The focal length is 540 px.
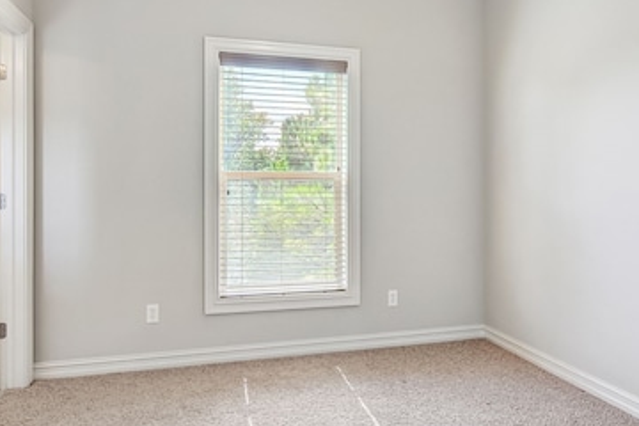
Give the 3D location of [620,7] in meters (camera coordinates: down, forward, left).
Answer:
(-1.06, 2.64, -1.55)

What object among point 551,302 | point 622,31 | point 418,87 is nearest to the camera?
point 622,31

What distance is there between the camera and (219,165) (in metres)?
3.55

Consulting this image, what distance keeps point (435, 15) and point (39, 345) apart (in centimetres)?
339

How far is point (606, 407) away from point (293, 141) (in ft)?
7.99

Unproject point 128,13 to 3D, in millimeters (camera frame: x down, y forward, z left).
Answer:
(-1238, 3400, 1166)

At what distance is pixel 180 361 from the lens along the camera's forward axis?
3.54 metres

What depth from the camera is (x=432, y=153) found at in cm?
389

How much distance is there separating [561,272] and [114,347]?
2770mm

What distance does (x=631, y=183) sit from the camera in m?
2.60

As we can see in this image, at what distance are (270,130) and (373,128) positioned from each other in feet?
2.38

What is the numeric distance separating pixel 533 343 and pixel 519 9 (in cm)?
223

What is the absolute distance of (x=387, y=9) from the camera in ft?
12.4

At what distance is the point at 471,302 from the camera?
4002 millimetres

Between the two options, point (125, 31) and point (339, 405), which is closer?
point (339, 405)

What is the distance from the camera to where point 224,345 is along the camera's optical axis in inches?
142

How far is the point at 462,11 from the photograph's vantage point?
12.8 feet

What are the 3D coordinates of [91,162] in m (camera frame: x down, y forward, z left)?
(-0.31, 3.37, 1.36)

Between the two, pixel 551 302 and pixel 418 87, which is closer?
pixel 551 302

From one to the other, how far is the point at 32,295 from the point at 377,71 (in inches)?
102

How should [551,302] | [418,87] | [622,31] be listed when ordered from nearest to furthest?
[622,31] → [551,302] → [418,87]

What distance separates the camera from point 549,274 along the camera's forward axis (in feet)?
10.7
